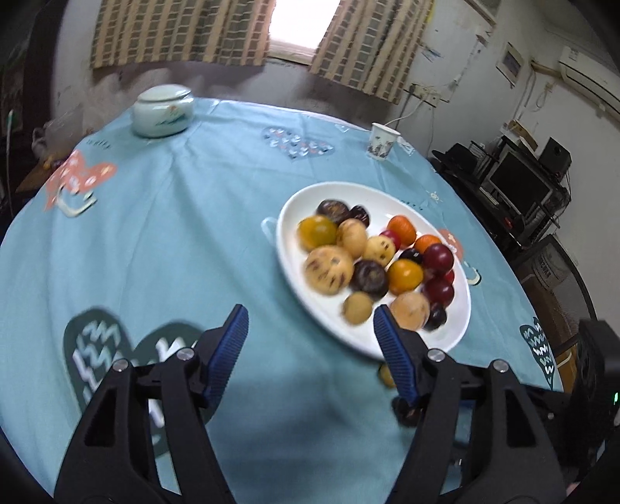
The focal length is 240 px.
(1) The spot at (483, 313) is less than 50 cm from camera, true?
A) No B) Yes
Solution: B
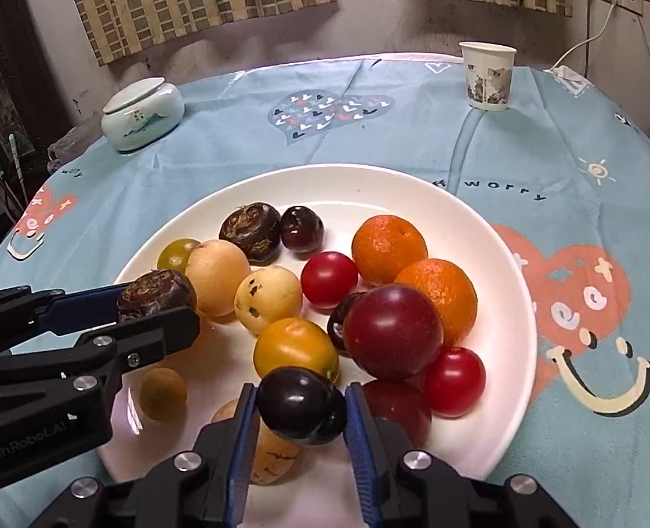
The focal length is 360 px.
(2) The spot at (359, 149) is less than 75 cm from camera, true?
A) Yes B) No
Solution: A
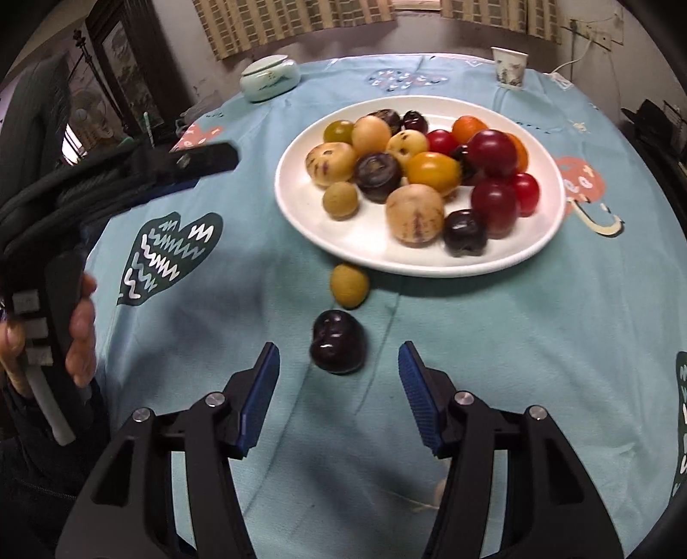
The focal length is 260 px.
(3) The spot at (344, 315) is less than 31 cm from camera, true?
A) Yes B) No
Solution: A
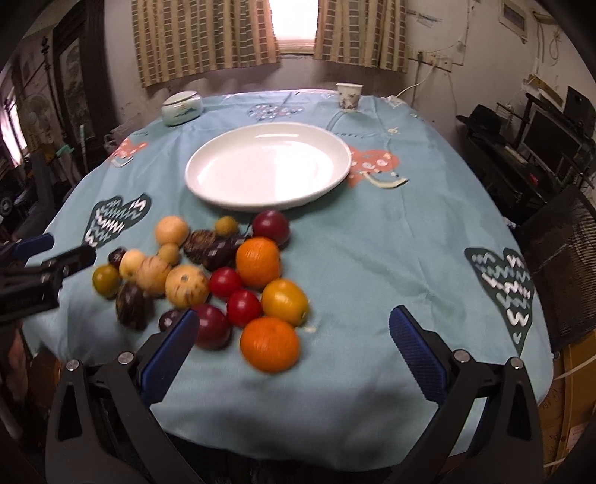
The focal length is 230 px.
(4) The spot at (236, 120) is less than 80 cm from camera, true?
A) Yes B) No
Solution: A
